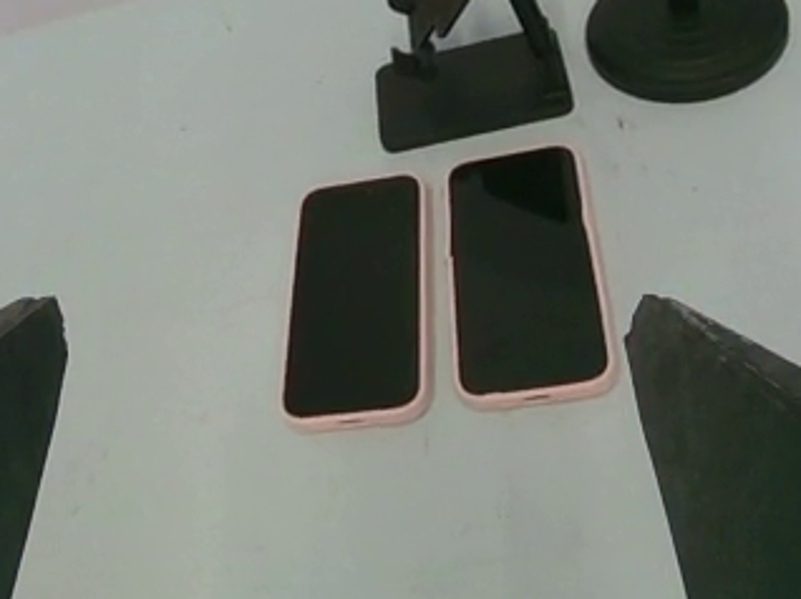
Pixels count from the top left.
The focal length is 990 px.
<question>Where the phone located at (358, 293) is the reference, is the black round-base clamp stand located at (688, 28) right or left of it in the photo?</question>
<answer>Right.</answer>
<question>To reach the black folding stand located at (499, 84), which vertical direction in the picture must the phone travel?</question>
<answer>Up.</answer>
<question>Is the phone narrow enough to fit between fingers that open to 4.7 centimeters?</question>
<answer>No.</answer>
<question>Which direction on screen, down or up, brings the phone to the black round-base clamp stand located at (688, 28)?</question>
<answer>Up.</answer>
